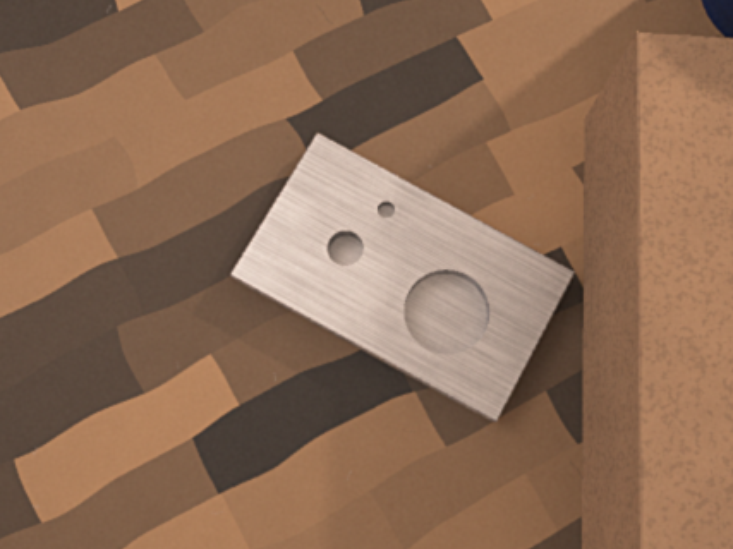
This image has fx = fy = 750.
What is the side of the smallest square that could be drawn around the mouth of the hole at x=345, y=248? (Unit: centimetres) about 1.6 cm
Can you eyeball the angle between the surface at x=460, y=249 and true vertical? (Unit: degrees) about 90 degrees
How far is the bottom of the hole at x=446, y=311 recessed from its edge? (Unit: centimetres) about 0.9 cm
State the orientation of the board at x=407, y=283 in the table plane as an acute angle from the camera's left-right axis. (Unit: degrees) about 30 degrees
